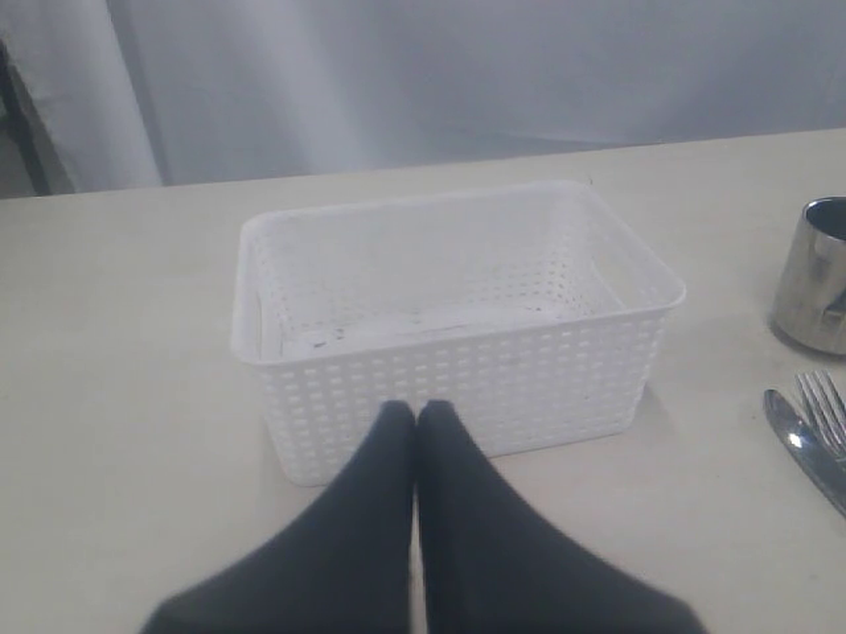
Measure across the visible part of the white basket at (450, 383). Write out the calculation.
Actual size ≈ 20.0 cm
Edge pixels: (234, 355), (677, 306)
Size in pixels = sqrt((677 - 234)^2 + (355 - 306)^2) = 446 px
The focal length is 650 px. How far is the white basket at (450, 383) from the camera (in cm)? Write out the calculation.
Distance from the camera = focal length * actual size / size in pixels = 650 * 20.0 / 446 = 29.1 cm
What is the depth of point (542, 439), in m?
0.35
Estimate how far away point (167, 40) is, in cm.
70.7
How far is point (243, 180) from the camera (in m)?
0.73
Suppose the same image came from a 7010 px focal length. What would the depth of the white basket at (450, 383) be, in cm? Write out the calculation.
Distance from the camera = focal length * actual size / size in pixels = 7010 * 20.0 / 446 = 314.3 cm
